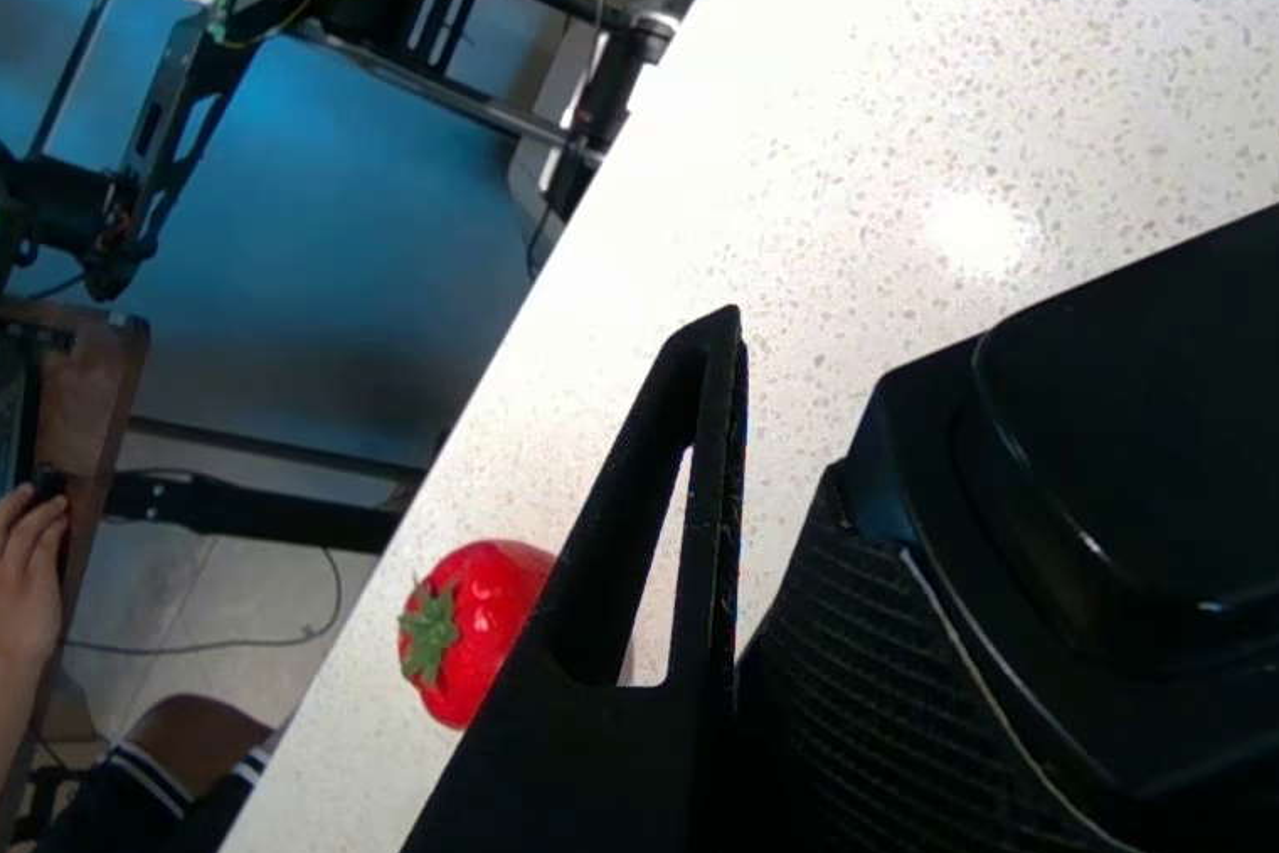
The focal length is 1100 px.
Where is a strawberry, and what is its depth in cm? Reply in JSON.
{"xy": [465, 628], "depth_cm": 41.8}
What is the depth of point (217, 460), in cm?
174.5
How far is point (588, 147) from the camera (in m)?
1.201
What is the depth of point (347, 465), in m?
1.915
